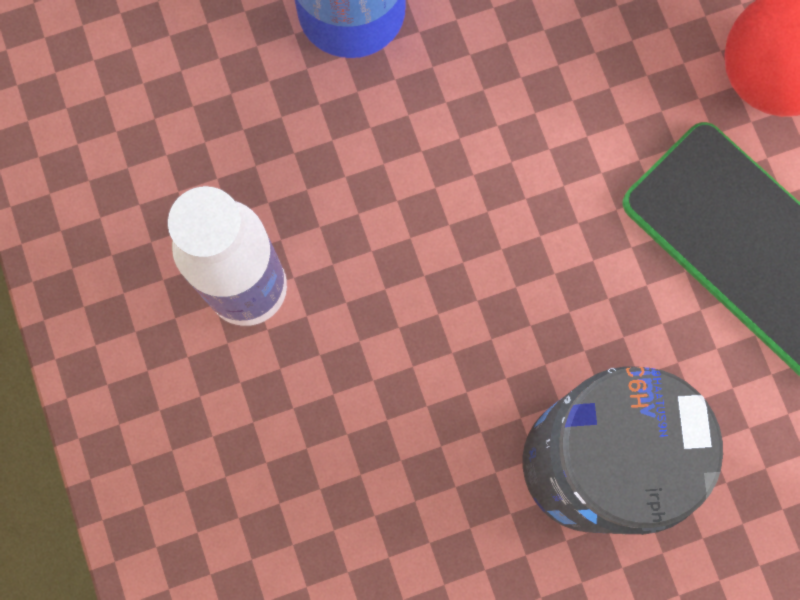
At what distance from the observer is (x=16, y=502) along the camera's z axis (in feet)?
3.67

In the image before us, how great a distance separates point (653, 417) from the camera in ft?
1.46

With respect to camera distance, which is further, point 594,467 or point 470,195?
point 470,195

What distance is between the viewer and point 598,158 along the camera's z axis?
0.60 meters

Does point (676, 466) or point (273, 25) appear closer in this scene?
point (676, 466)

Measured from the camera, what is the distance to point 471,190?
1.975 feet

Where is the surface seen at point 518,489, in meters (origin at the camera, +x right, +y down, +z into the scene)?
(0.060, 0.096, 0.571)

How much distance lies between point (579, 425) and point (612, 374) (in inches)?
0.97

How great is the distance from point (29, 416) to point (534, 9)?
85.5 centimetres

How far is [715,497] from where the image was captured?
570 mm

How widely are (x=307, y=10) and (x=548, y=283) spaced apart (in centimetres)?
18.9

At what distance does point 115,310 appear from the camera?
1.934 ft

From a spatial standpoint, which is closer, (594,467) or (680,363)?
(594,467)

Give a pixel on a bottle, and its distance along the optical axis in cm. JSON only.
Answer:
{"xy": [226, 256], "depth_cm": 47.2}

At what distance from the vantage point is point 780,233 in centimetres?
58.9

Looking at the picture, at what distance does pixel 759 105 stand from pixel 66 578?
2.975 feet

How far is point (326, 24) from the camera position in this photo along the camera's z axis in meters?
0.58

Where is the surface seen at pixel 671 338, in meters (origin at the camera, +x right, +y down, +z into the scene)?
(0.142, 0.020, 0.586)
